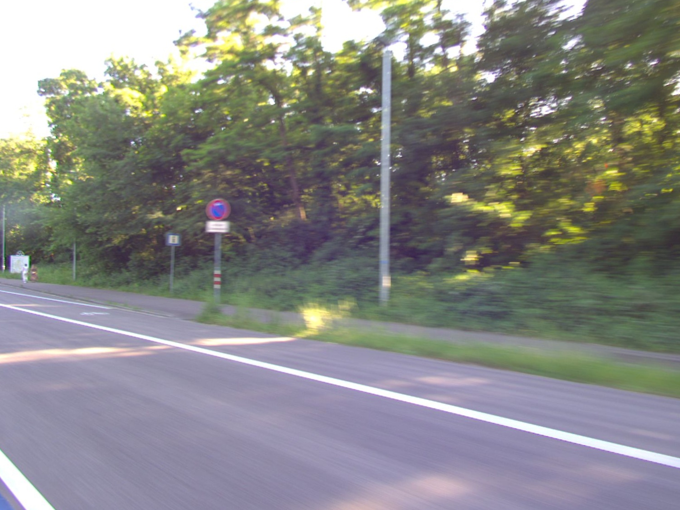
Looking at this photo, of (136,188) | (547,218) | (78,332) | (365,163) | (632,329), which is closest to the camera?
(632,329)

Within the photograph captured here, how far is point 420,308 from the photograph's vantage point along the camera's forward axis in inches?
526

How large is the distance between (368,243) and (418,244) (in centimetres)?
304

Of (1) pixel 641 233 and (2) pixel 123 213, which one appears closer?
(1) pixel 641 233

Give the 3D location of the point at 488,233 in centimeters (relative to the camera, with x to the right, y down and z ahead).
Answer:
(511, -72, 1568)

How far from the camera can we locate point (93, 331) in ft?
35.5

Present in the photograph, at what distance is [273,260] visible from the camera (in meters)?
20.0

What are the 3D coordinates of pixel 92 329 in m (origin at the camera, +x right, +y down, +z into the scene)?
(-6.17, 1.81, 11.26)

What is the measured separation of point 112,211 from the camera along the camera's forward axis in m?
26.4

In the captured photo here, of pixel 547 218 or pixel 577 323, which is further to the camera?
pixel 547 218

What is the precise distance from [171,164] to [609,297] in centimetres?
2008

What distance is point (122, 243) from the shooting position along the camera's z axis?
1133 inches

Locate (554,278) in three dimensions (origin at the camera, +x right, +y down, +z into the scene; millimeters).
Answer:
(5372, 562, 11456)

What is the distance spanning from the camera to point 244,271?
19800 millimetres

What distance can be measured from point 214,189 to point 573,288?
1607 cm

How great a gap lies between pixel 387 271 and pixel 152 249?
16.8 meters

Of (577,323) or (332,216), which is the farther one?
(332,216)

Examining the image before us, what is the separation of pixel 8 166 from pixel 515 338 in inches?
2226

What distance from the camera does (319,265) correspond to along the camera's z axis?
715 inches

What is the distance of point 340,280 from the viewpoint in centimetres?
1610

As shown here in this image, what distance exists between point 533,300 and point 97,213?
2350cm

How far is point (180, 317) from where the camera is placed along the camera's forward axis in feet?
47.5

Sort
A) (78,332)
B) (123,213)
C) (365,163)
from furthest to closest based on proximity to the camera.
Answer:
(123,213), (365,163), (78,332)
